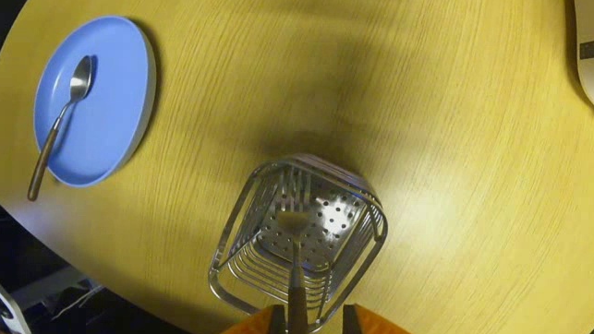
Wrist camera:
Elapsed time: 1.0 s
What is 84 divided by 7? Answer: 84 divided by 7 is 12.
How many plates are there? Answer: There is one plate.
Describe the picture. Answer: A wooden-looking table seen from above holds a metal wire basket with a fork over it and a blue plate with a spoon on it.
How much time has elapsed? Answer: 1.0 s has elapsed.
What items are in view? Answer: A plate, a spoon, a fork, a wire basket and a table.
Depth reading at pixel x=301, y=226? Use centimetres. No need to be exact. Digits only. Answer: 25
